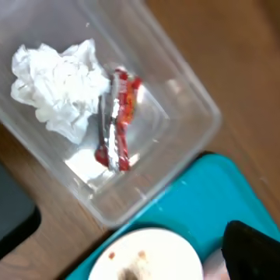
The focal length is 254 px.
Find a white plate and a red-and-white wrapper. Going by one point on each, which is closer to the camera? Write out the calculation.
White plate: pixel (145, 257), depth ≈ 38.4 cm
Red-and-white wrapper: pixel (118, 119), depth ≈ 33.7 cm
Depths: 33.7 < 38.4
Answer: red-and-white wrapper
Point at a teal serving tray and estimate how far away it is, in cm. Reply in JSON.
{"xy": [219, 195], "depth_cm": 42.1}
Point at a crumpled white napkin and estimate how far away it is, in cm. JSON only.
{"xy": [55, 87], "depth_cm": 30.5}
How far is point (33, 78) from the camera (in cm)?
30.1
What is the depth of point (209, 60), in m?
0.41
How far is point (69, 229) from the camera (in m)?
0.37
